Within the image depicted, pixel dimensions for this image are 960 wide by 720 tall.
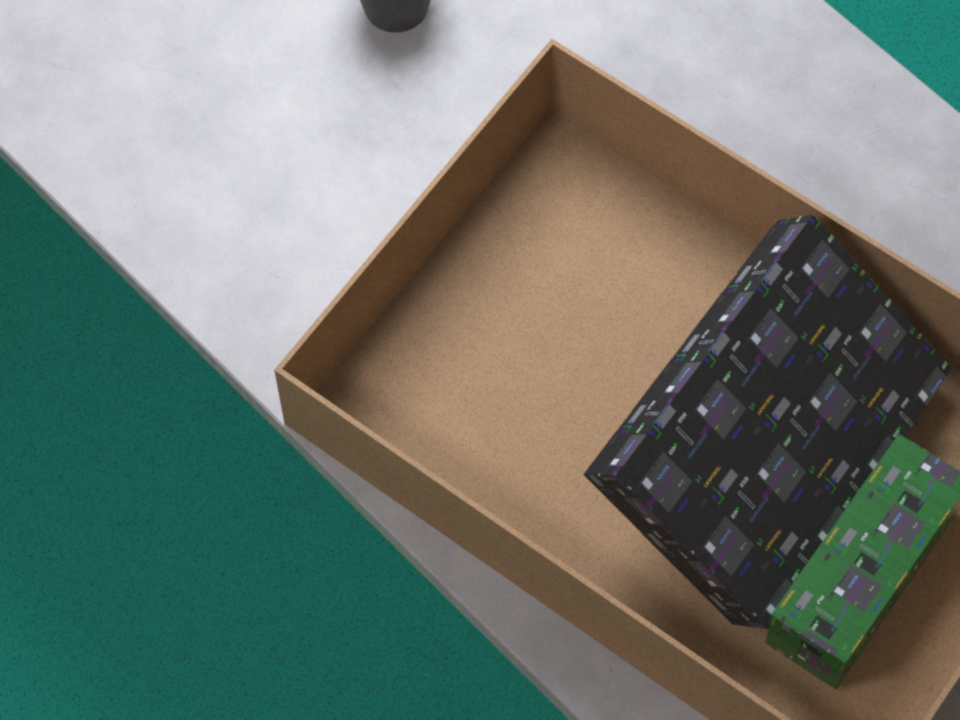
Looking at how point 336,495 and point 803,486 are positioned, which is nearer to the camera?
point 803,486

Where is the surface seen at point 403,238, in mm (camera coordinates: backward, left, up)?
(-2010, 67, 106)

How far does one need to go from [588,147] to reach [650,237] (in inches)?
4.27

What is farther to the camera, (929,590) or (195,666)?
(195,666)

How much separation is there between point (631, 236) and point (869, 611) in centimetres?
42.8

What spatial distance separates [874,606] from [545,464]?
316 mm

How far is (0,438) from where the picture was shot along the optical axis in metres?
2.750

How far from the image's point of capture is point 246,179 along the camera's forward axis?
2.137m

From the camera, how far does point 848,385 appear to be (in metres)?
1.961

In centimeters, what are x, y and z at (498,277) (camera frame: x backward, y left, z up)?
(-209.4, -1.7, 7.5)

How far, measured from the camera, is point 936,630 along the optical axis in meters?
1.963

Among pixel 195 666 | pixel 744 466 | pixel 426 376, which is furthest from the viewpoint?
pixel 195 666

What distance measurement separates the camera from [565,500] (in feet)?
6.589

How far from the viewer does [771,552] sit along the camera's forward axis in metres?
1.920

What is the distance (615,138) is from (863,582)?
1.593ft

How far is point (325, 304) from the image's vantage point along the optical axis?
2.086 meters

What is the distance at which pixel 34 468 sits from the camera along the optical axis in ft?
8.973
